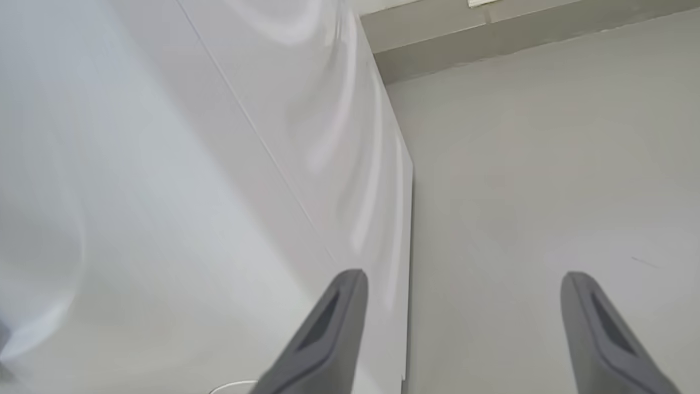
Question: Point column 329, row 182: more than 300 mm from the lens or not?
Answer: Yes

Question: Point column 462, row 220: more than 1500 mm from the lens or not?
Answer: No

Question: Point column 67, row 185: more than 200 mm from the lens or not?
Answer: Yes

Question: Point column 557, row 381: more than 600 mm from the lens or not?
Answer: No

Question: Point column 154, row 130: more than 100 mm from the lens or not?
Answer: Yes

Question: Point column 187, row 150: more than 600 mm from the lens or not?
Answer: No

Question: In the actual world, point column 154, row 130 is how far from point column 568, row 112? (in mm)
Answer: Approx. 699 mm

